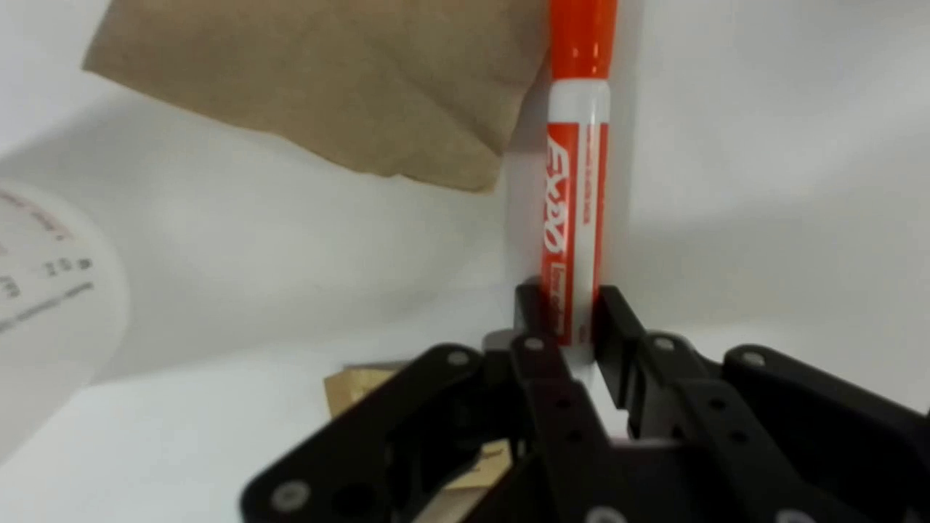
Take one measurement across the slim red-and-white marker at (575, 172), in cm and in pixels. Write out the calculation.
Real span ≈ 1.6 cm
Opposite edges: (547, 171), (604, 173)
Span in the image = sqrt((604 - 547)^2 + (173 - 171)^2) = 57 px
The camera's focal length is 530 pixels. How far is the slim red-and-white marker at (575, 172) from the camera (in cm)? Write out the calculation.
Depth = focal length * real span / span in the image = 530 * 1.6 / 57 = 14.9 cm
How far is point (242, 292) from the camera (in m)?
0.16
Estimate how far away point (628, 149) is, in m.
0.16
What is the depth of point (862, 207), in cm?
17.2
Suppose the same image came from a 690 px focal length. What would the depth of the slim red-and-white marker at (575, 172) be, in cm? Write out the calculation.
Depth = focal length * real span / span in the image = 690 * 1.6 / 57 = 19.4 cm
